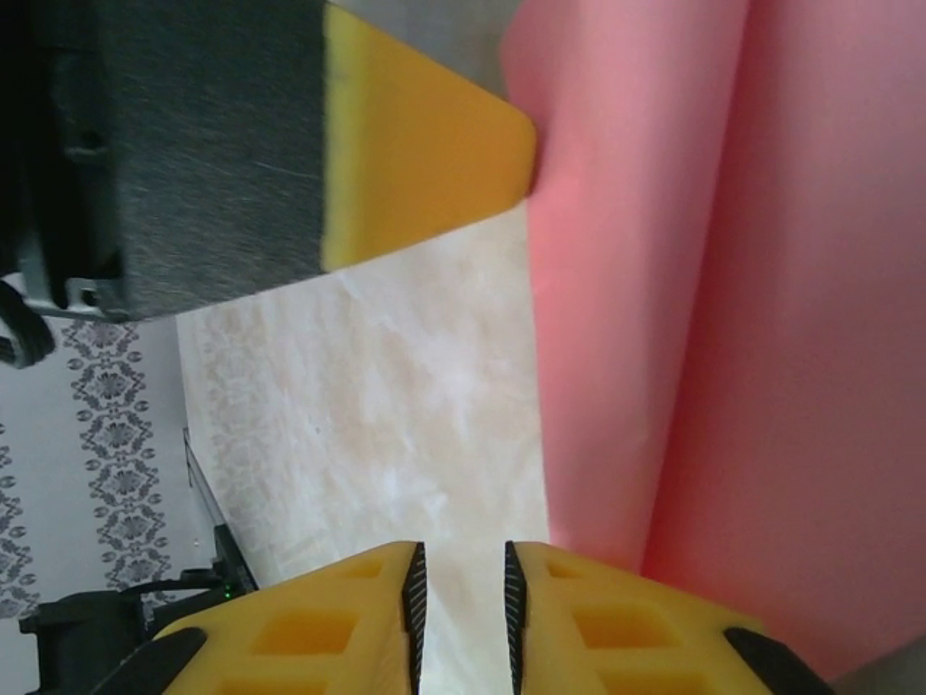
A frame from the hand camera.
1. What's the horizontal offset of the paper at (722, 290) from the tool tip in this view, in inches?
1.5 right
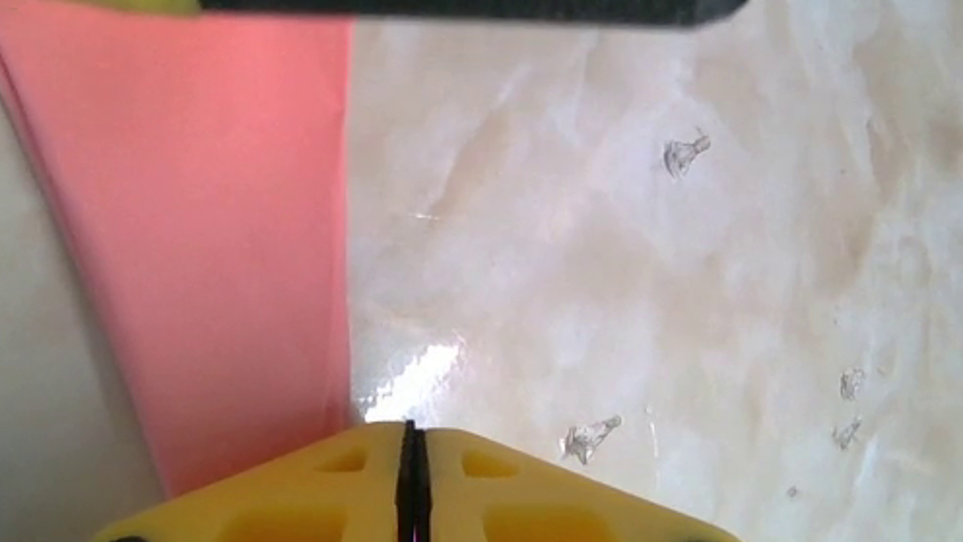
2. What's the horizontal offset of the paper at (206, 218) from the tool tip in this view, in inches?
0.9 left
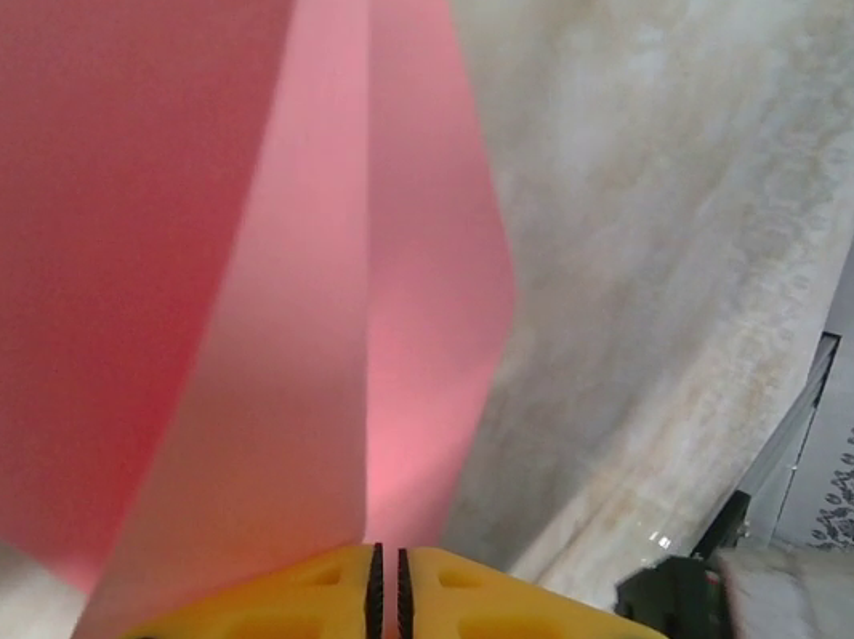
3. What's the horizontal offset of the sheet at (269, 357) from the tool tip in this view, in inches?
0.8 left
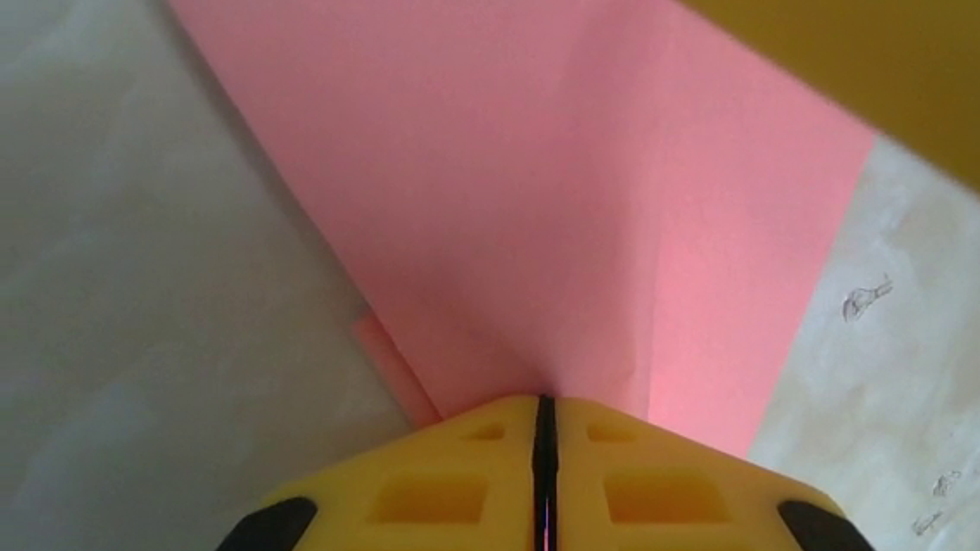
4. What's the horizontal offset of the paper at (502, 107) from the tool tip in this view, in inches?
0.2 left
